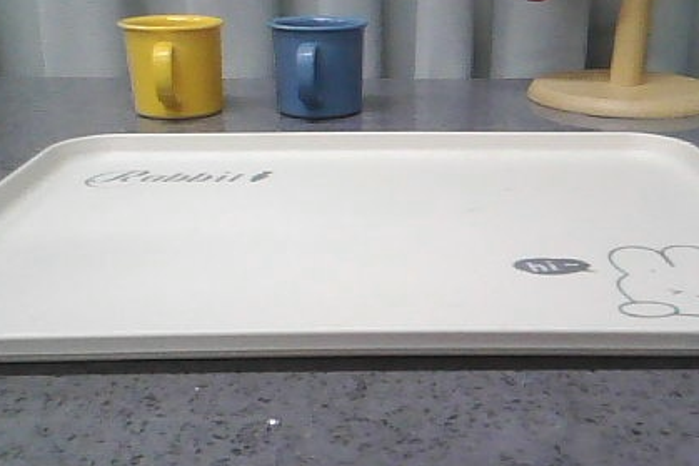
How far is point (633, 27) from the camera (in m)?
0.65
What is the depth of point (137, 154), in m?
0.50
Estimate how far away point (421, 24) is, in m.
0.76
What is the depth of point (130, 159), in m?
0.50
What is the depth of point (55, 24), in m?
0.76
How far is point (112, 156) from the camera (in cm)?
50.3
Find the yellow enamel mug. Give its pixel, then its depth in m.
(177, 60), 0.590 m
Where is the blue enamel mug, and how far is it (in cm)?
(319, 59), 59.3 cm
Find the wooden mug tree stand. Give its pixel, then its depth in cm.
(628, 89), 66.7 cm
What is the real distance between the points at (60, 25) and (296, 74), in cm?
29.4
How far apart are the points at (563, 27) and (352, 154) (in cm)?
34.8
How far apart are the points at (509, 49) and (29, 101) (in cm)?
49.4
